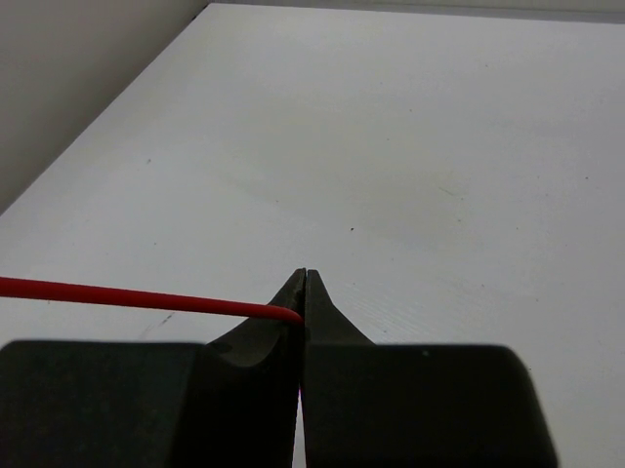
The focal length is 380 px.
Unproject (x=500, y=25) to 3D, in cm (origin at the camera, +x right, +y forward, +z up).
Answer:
(17.6, 37.1, 20.1)

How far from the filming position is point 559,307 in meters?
0.23

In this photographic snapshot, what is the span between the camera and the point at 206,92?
0.46 m

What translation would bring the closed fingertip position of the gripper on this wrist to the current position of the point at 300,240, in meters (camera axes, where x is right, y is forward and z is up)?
(-0.011, 0.160, 0.012)

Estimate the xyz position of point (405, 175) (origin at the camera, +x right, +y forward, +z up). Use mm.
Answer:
(69, 311, 45)

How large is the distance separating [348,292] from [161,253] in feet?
0.59

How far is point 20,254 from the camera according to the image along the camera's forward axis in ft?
1.34

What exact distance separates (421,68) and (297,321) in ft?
1.14

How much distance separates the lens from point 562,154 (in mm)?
280

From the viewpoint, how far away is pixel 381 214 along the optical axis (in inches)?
11.75

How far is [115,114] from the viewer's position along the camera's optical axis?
50.0cm

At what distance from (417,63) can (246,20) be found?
0.914ft

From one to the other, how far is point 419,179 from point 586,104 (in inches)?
5.59

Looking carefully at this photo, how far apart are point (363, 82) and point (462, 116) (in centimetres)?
11.1

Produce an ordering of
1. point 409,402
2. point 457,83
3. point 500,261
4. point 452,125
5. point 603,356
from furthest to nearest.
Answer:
point 457,83
point 452,125
point 500,261
point 603,356
point 409,402

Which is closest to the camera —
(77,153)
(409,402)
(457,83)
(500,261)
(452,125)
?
(409,402)

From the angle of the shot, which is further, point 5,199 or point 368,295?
point 5,199

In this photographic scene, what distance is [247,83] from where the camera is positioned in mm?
447

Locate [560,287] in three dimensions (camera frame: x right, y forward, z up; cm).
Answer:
(14.7, 23.4, -3.5)

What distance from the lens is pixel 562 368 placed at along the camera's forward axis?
0.694 ft

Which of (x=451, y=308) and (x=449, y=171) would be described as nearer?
(x=451, y=308)

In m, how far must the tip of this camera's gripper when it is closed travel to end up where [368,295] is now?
0.13

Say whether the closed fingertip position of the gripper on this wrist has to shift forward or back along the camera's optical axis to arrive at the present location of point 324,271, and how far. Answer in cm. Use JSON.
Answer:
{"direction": "forward", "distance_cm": 13.9}

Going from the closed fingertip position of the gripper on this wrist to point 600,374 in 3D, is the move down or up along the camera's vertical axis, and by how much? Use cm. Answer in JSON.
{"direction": "down", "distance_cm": 5.9}

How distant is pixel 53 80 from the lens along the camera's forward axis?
50.1 cm

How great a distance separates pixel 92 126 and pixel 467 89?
46.4 centimetres

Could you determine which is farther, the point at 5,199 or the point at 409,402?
the point at 5,199
